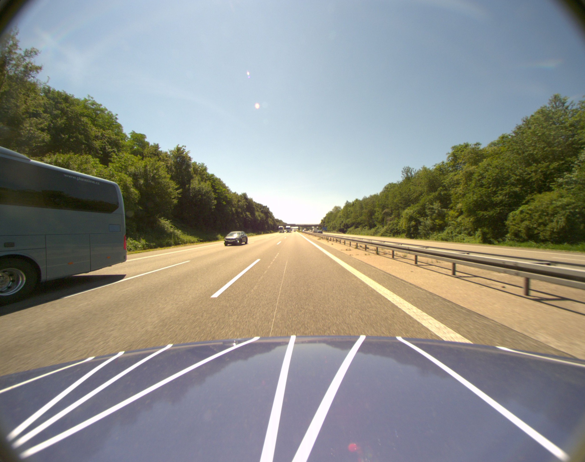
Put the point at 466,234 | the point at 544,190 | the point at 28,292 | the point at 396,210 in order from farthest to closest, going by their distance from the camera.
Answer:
the point at 396,210
the point at 466,234
the point at 544,190
the point at 28,292

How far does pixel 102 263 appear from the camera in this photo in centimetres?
680

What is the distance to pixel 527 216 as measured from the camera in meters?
22.3

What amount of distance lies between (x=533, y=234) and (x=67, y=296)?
36.3 meters

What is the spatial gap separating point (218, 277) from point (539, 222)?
31.9m

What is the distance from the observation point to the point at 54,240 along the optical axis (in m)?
5.46

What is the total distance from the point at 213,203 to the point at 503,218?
4526cm

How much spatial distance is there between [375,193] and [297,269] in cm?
7659

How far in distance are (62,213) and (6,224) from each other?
3.65 ft

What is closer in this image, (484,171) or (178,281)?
(178,281)

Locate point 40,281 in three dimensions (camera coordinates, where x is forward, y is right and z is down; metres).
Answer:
(5.21, -6.40, 1.22)

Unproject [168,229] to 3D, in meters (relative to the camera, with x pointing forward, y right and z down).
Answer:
(29.71, -18.13, -0.61)

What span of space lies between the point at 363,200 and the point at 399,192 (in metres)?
26.0

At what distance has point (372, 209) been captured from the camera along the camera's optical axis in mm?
75265

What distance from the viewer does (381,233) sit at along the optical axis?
6272 cm

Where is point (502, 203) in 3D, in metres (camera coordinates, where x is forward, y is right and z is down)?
(29.07, 29.50, -4.25)

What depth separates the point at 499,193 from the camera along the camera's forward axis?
30.1 meters

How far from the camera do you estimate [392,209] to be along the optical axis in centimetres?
6267

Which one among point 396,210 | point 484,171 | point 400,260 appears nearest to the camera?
point 400,260

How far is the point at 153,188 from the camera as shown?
25585mm

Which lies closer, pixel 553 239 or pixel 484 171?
pixel 553 239

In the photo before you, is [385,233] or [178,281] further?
[385,233]

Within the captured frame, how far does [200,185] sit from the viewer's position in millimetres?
35718
